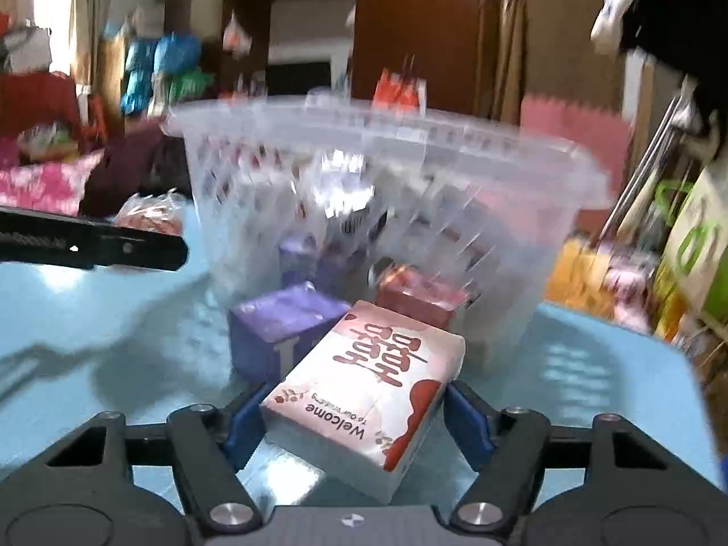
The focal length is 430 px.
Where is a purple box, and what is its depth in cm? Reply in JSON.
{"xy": [277, 328], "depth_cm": 19.7}
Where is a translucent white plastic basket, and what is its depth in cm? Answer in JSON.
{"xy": [466, 187], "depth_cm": 18.4}
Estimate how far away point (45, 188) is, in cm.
126.7
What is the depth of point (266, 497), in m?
0.152
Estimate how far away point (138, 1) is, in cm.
280.2
